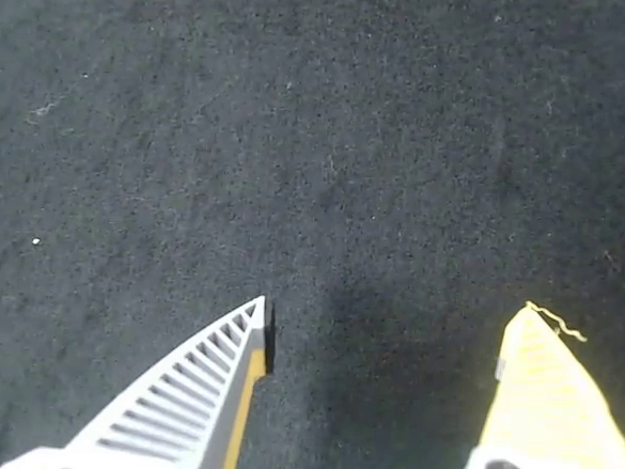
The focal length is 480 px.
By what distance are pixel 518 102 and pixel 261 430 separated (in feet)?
0.423

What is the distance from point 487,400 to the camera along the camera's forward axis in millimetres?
139

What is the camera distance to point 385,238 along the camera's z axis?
0.501 feet

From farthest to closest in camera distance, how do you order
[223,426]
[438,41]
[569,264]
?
[438,41]
[569,264]
[223,426]

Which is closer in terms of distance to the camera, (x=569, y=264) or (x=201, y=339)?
(x=201, y=339)

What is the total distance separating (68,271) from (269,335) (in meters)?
0.089

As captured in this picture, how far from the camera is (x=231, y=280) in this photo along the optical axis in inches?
6.14

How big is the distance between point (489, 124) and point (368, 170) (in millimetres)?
40

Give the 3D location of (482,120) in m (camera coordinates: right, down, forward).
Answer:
(0.054, -0.036, 0.157)

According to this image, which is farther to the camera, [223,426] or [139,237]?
[139,237]

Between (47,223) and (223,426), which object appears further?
(47,223)

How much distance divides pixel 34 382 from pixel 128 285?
44 millimetres

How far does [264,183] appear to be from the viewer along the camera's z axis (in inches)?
6.37

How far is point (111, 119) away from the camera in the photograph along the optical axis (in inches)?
6.88

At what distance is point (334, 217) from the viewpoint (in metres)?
0.156

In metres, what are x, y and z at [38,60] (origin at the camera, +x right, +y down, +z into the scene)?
(-0.105, -0.067, 0.184)

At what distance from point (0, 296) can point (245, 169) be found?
0.314ft

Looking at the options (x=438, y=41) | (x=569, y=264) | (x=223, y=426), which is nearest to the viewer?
(x=223, y=426)

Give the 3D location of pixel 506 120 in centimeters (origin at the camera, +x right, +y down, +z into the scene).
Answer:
(6.1, -3.6, 15.6)

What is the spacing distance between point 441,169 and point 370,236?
31mm

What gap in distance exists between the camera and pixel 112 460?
0.069m

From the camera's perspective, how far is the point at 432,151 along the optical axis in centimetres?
15.7

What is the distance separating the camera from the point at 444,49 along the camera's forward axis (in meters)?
0.164
